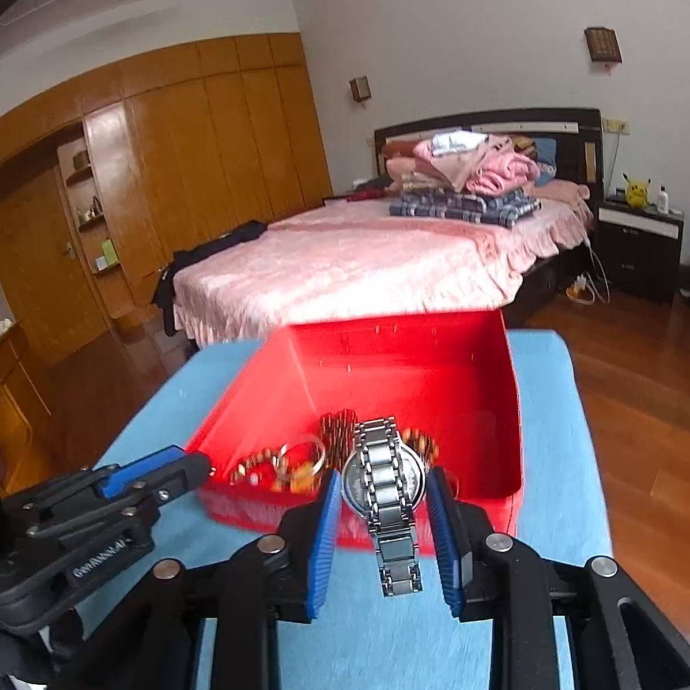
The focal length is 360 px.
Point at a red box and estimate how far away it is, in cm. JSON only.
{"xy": [436, 371], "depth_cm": 38.5}
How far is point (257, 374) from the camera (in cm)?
34.6
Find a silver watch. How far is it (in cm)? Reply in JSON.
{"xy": [384, 475], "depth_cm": 11.8}
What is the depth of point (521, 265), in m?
1.237
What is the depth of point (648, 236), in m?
1.280
